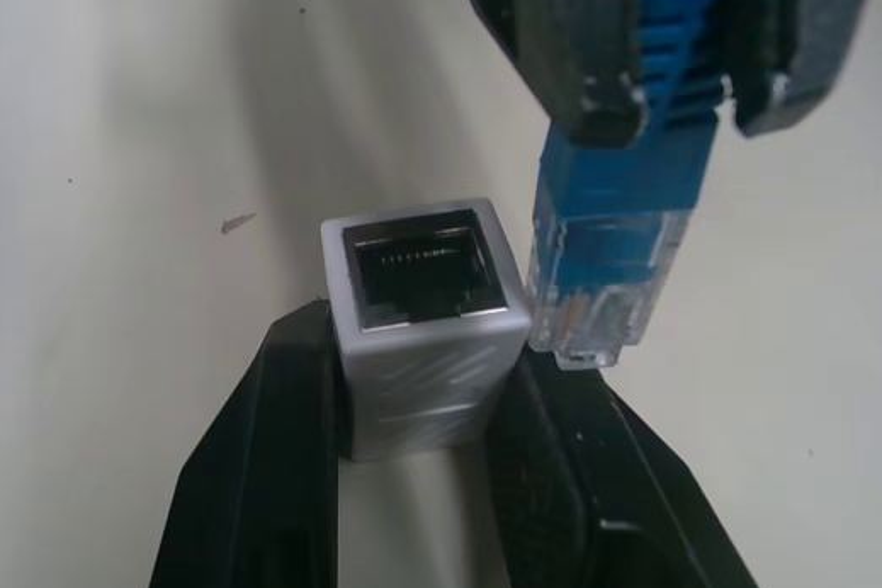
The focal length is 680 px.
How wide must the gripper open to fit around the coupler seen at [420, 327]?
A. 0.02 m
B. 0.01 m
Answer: A
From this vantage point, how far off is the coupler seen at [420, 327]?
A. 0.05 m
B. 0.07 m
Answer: B
